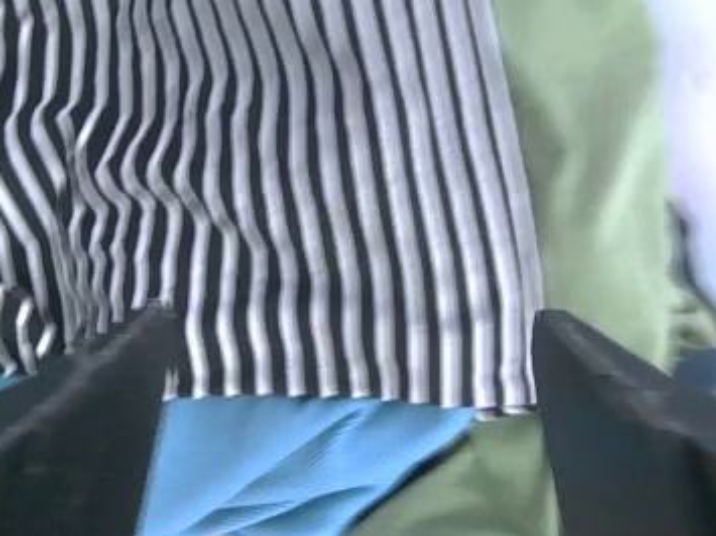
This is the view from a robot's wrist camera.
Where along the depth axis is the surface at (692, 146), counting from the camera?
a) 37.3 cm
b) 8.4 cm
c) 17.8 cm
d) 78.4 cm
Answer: a) 37.3 cm
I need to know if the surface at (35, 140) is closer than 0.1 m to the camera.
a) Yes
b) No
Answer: b) No
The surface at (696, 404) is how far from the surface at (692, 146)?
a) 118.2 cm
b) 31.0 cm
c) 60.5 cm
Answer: b) 31.0 cm
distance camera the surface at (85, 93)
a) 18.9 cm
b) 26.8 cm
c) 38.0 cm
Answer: b) 26.8 cm
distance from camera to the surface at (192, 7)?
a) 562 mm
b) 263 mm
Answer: b) 263 mm
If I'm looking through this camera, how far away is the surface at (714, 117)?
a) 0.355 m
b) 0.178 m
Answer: a) 0.355 m
